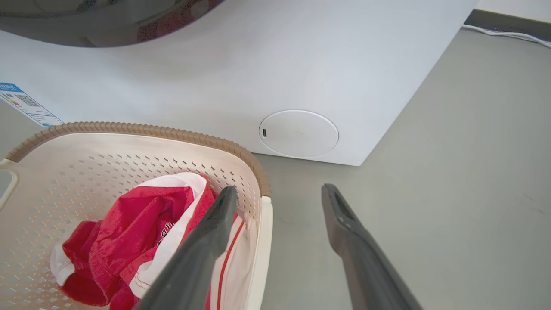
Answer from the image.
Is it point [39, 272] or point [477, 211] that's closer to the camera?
It's point [39, 272].

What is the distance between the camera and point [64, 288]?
I'd say 22.6 cm.

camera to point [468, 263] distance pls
Depth: 30.1 cm.

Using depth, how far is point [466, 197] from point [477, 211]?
Somewhere around 2.6 cm.

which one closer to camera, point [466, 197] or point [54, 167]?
Point [54, 167] sits closer.

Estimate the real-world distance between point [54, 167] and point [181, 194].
Roughly 14.0 cm in a straight line.

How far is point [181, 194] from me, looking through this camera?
Roughly 25.3 cm.

